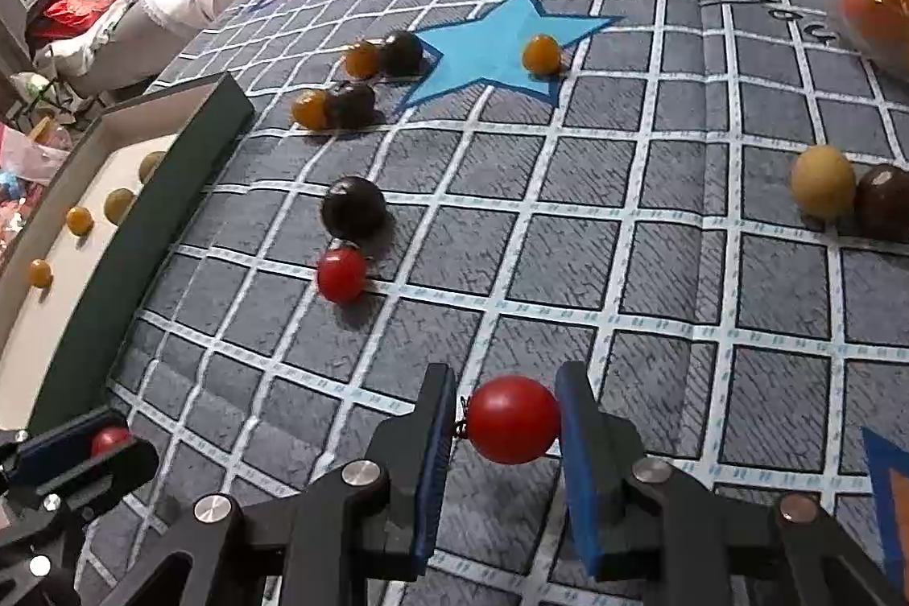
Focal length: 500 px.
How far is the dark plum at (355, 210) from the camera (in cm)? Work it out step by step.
Actual size ~ 2.6 cm
Endpoints: (325, 196), (382, 224)
Size in the image = sqrt((382 - 325)**2 + (224 - 196)**2) = 64 px
Depth = focal length * actual size / size in the image = 500 * 2.6 / 64 = 20.3 cm
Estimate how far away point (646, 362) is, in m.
0.143
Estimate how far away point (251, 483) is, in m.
0.148
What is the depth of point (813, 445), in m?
0.115
